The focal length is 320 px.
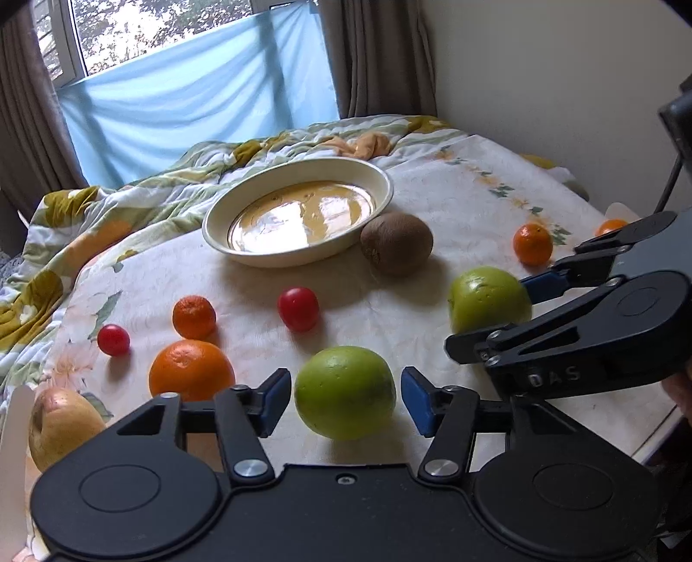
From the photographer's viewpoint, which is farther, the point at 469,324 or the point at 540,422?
the point at 469,324

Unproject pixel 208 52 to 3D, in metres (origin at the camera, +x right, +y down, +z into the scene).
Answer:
(-0.595, -1.077, 0.977)

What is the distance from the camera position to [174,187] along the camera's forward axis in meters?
0.808

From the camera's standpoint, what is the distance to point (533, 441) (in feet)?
0.213

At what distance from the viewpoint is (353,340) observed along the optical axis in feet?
0.703

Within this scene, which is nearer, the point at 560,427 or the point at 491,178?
the point at 560,427

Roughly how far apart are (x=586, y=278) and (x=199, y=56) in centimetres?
154.4

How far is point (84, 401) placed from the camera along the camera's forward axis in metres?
0.159

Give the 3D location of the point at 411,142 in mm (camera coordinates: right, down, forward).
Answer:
(191, -478, 867)

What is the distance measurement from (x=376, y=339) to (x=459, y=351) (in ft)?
0.201

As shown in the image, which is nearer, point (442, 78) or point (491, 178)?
point (491, 178)

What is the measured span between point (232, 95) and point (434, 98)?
0.894 m

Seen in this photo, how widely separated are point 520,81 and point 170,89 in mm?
1368

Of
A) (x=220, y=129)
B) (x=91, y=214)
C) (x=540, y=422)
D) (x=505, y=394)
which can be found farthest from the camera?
(x=220, y=129)

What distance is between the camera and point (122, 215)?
71.1 cm

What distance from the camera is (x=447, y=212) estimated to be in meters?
0.307

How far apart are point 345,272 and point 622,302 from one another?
0.205m

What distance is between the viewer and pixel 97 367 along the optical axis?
22.3 cm

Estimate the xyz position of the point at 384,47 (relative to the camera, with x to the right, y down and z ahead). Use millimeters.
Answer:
(159, -1086, 1049)

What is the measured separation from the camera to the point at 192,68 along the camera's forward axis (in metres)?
1.004

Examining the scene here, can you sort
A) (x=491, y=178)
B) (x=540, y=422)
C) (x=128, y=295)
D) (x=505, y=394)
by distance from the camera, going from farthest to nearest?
(x=491, y=178), (x=128, y=295), (x=505, y=394), (x=540, y=422)

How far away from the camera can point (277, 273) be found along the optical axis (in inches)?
10.75

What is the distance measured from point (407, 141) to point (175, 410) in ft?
3.205
